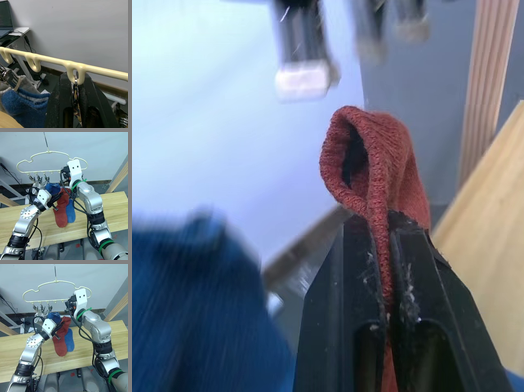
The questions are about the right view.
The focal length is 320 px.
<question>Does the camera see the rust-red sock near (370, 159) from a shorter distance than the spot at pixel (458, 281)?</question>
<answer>No.</answer>
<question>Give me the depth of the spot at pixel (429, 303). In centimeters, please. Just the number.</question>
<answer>5.9</answer>
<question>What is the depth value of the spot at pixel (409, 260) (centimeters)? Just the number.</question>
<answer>6.7</answer>
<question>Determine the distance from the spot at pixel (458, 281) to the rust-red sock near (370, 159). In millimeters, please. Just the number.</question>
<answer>40</answer>
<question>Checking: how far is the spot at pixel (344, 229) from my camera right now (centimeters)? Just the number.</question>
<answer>7.9</answer>
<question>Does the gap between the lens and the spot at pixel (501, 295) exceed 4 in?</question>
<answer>Yes.</answer>
